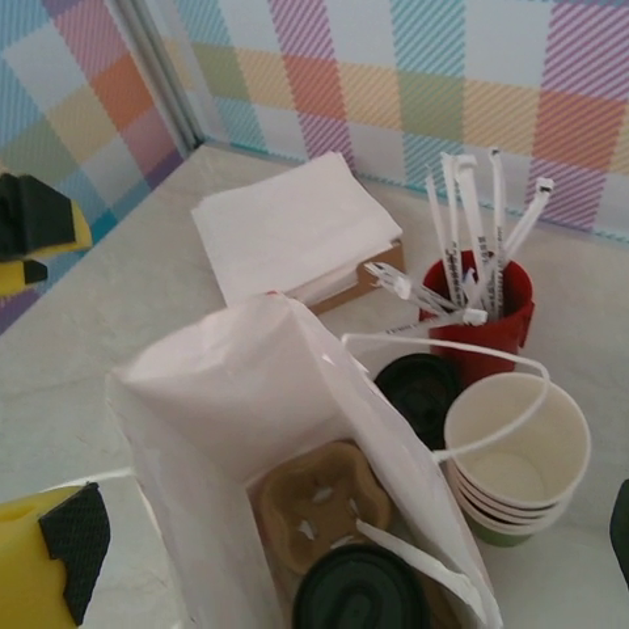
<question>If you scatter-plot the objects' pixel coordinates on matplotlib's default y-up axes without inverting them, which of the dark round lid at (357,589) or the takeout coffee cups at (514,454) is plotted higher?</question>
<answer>the dark round lid</answer>
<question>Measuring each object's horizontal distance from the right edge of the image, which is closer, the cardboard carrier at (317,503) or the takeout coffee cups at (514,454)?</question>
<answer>the takeout coffee cups</answer>
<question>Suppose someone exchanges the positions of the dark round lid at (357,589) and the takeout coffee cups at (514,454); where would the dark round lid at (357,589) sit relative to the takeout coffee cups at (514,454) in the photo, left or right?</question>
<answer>right</answer>
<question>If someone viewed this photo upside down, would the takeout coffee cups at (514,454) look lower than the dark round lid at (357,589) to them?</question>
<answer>yes</answer>
